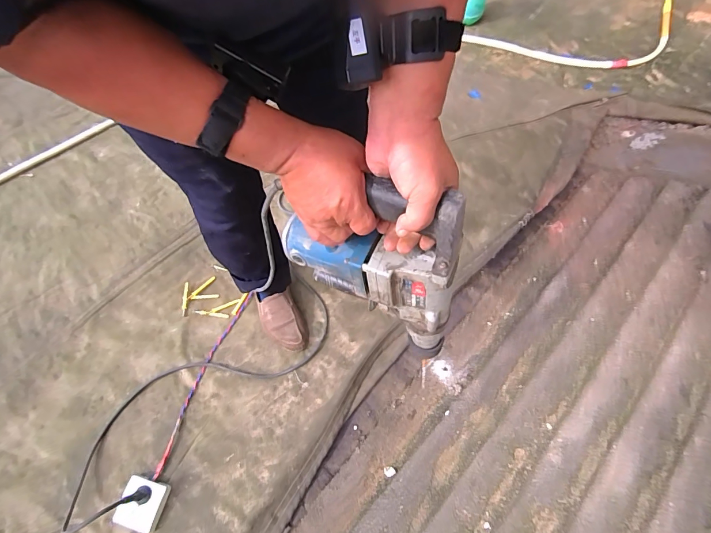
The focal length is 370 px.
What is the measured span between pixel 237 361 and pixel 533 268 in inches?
32.17

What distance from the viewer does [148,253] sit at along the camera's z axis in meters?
1.062

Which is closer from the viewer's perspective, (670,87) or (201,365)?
(201,365)

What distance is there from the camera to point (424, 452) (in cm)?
77.9

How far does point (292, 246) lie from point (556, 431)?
0.637 meters

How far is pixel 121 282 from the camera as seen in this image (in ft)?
3.265

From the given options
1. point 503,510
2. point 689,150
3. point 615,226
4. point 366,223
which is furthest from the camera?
point 689,150

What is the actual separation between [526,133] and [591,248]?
20.48 inches

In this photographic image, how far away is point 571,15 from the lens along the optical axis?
5.268ft

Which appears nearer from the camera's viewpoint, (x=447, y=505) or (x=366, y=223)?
(x=366, y=223)

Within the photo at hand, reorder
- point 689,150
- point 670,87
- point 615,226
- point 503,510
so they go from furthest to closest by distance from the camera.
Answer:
point 670,87, point 689,150, point 615,226, point 503,510

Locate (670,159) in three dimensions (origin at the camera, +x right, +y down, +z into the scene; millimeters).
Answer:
(919, -314, 1143)

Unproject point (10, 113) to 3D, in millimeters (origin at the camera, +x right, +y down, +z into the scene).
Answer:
(-1307, -579, 1327)

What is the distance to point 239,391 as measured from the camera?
873 mm

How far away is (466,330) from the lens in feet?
3.111

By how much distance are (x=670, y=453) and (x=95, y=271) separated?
1380 mm

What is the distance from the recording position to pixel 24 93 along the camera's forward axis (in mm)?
1383

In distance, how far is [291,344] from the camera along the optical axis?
0.901 meters

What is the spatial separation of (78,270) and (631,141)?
5.751 feet

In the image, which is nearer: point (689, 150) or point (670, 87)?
point (689, 150)

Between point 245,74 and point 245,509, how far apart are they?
806 millimetres

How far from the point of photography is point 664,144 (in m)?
1.195

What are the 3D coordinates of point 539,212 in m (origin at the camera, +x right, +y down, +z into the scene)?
(0.539, -0.158, 1.128)
